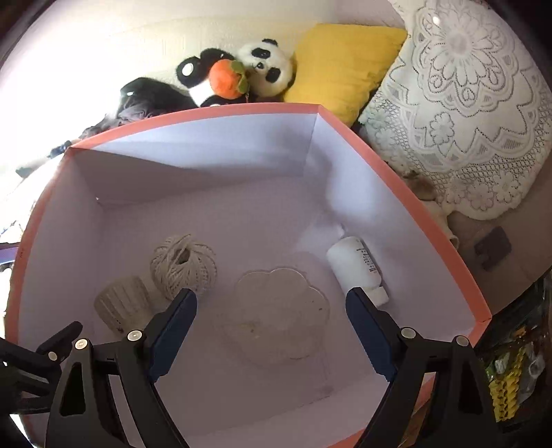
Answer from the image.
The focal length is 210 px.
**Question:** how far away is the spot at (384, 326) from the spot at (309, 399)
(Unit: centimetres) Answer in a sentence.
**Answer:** The real-world distance between the spot at (309, 399) and the spot at (384, 326) is approximately 14.0 cm.

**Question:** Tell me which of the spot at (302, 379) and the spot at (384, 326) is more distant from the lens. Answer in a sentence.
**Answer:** Measured from the camera, the farther of the spot at (302, 379) and the spot at (384, 326) is the spot at (302, 379).

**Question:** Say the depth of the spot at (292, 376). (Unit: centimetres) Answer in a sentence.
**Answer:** From the lens, the spot at (292, 376) is about 16.4 cm away.

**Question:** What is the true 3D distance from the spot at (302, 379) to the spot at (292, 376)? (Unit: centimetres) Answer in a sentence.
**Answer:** The 3D distance between the spot at (302, 379) and the spot at (292, 376) comes to 1.0 cm.

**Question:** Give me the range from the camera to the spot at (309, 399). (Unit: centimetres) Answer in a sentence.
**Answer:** The distance from the camera to the spot at (309, 399) is 15.0 cm.

